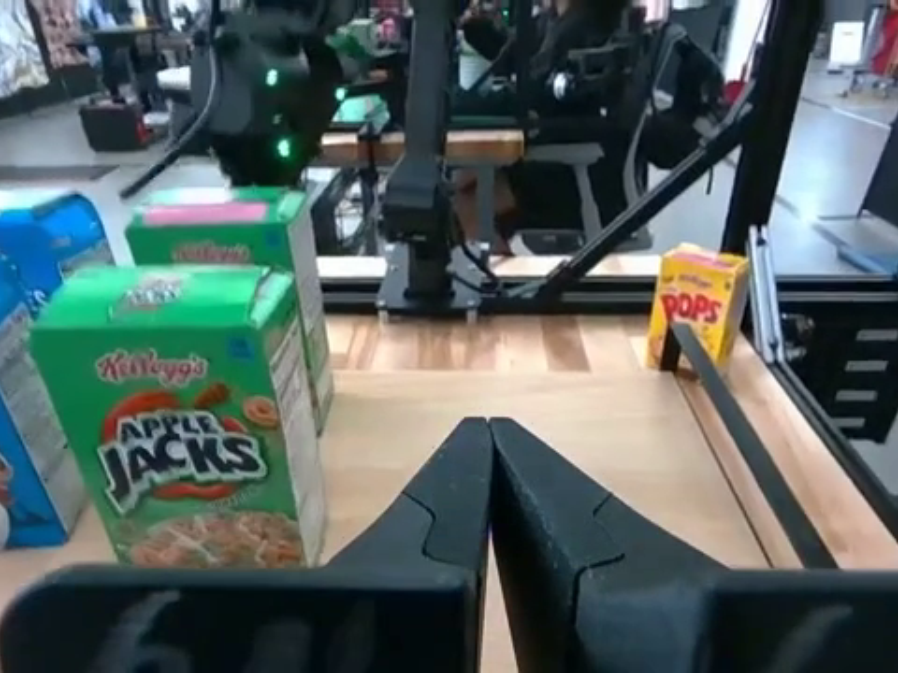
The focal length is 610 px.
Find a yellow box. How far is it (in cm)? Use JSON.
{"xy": [702, 286], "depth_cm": 59.2}
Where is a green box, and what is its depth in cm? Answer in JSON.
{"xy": [165, 343], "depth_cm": 17.8}
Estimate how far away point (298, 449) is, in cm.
21.4
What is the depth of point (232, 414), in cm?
19.2
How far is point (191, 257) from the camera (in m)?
0.264
